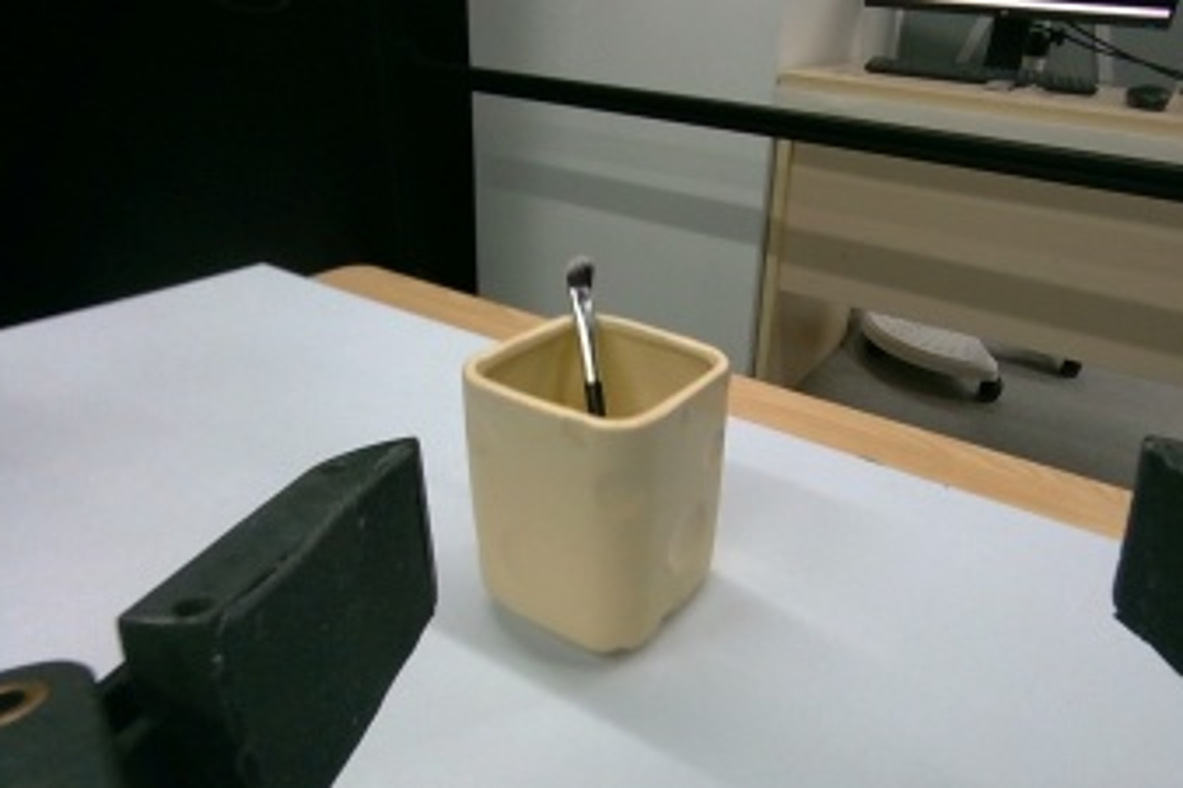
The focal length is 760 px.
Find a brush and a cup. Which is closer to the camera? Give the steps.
Brush: pixel (579, 271), depth ≈ 31.9 cm
Cup: pixel (593, 485), depth ≈ 25.4 cm
Comparison: 25.4 < 31.9
Answer: cup
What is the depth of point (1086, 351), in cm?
133.9
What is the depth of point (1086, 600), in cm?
34.9
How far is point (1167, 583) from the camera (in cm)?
8.6
